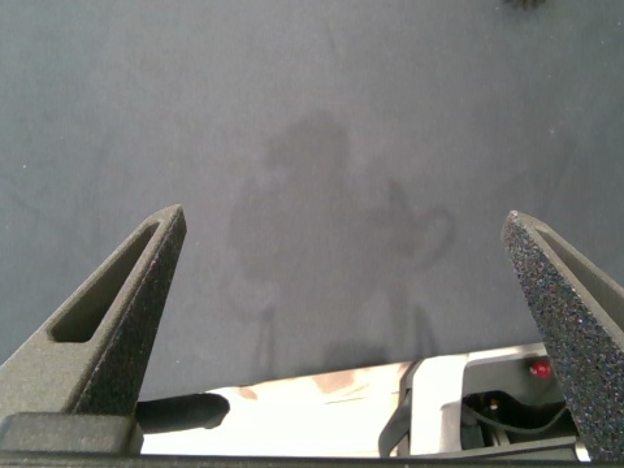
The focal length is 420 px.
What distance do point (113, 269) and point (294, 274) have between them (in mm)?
214

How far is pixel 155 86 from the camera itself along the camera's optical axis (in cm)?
34.1

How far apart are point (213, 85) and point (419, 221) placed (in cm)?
19.5

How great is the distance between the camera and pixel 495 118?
318 millimetres

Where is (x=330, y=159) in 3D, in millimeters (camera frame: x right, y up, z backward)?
(14, 57, -319)

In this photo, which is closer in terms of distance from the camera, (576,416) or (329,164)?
(576,416)

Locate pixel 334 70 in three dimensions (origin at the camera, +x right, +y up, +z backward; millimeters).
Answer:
(18, 130, -334)

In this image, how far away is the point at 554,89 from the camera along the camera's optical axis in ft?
1.048

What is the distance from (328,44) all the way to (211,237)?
7.09 inches

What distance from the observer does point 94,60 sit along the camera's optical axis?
1.146 ft

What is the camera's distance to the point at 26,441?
0.059 meters

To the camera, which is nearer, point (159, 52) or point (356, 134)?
point (356, 134)

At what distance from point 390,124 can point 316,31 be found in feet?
0.330

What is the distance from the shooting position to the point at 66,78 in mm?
347

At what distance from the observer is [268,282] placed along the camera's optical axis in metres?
0.304

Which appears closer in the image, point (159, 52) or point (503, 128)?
point (503, 128)

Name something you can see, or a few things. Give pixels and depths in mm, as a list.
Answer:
- black bench [282,130]: 326 mm

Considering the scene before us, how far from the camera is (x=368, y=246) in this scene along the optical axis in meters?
0.304
